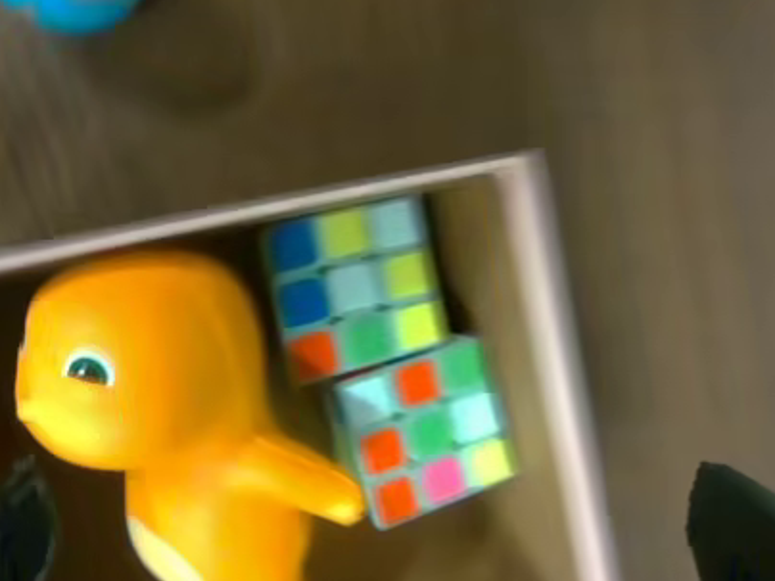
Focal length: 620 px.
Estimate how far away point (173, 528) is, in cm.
19.1
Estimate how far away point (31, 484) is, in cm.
9.0
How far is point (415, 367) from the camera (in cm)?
22.6
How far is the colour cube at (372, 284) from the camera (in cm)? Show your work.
True size: about 5.8 cm
Edge pixels: (277, 306), (434, 270)
Apparent size = sqrt((434 - 277)^2 + (306 - 270)^2) = 161 px
Depth = focal length * true size / apparent size = 620 * 5.8 / 161 = 22.3 cm
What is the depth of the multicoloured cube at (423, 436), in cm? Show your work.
True size: about 5.6 cm
Edge pixels: (395, 363), (449, 503)
Apparent size = sqrt((449 - 395)^2 + (503 - 363)^2) = 150 px
Depth = focal length * true size / apparent size = 620 * 5.6 / 150 = 23.1 cm
